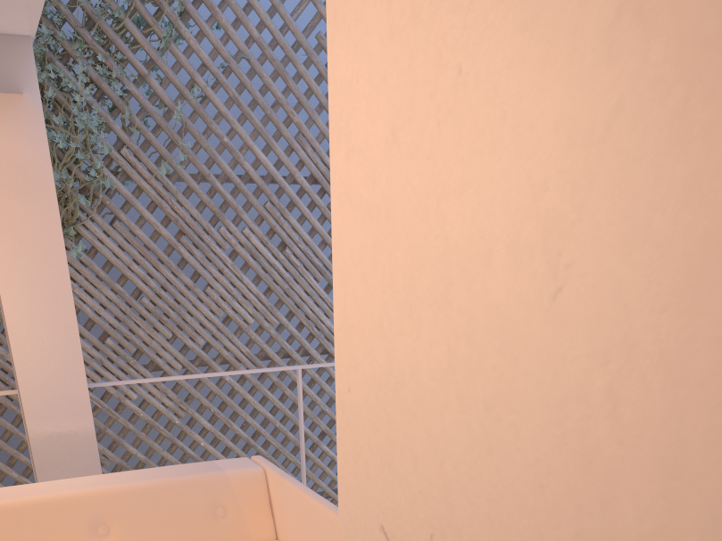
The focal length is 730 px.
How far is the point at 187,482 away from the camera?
4.83ft

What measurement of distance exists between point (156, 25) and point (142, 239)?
0.77m

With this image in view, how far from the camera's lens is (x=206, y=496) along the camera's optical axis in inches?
58.2

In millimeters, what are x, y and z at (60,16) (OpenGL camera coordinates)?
(-1118, 858, -3302)

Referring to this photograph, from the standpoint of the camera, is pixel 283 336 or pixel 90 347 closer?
pixel 90 347

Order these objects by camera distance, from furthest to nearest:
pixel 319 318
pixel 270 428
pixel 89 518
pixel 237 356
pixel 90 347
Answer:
pixel 270 428, pixel 319 318, pixel 237 356, pixel 90 347, pixel 89 518

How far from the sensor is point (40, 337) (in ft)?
5.60

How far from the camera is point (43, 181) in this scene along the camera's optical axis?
1.73 meters

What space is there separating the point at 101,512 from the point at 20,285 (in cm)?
56

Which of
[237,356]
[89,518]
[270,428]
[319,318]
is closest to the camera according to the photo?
[89,518]

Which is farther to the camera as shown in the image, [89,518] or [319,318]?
[319,318]

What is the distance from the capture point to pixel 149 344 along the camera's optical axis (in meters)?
3.43

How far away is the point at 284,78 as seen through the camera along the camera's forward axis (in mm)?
3809

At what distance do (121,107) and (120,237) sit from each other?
47 centimetres

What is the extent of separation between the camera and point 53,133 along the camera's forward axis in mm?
3058

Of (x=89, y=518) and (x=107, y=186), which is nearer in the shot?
(x=89, y=518)

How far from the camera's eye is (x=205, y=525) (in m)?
1.45

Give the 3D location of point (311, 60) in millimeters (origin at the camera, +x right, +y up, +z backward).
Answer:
(-230, 841, -3898)

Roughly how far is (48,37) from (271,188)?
2.03 m

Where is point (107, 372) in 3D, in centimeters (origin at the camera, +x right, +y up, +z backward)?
(-112, -41, -332)

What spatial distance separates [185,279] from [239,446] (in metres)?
1.82

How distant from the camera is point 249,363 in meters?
3.69

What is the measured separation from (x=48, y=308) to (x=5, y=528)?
56cm
